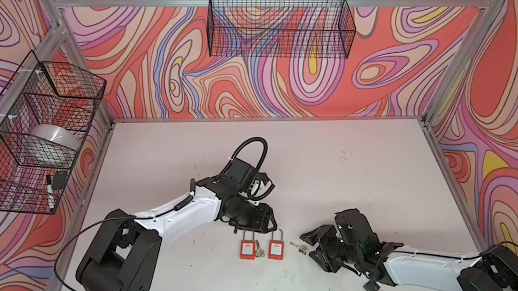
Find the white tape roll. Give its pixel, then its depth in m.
(56, 146), 0.718 m
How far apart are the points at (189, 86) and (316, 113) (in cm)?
47.8
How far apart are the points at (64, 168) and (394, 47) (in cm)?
100.2
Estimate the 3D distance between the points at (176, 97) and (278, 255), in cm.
65.8
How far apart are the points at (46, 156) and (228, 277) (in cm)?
52.1
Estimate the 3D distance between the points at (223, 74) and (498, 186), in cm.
88.4
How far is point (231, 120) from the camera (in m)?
1.283
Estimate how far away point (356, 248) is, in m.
0.707
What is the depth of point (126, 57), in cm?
108.2
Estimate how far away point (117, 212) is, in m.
0.503
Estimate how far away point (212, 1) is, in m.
0.907
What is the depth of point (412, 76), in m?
1.165
